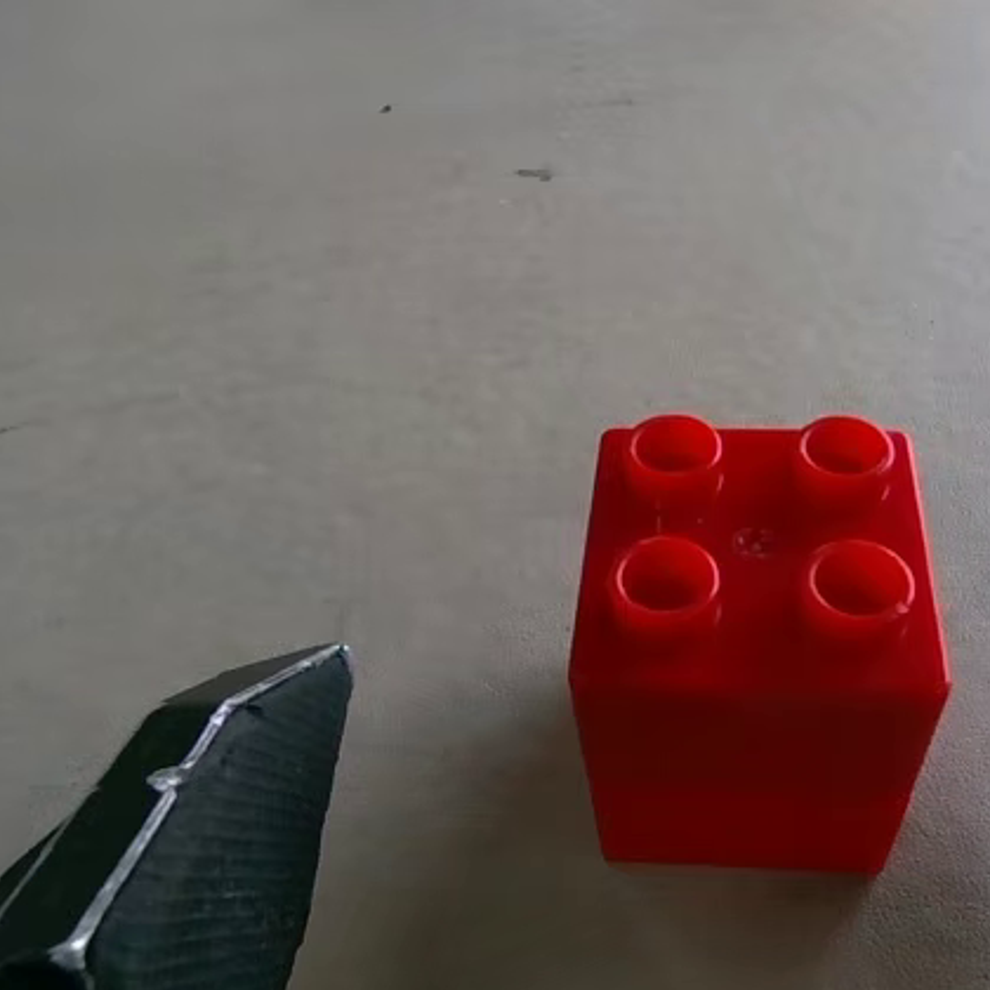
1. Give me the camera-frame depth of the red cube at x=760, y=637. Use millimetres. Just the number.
81
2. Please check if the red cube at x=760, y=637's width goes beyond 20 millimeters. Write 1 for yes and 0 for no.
1
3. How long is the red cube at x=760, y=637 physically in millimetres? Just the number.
46
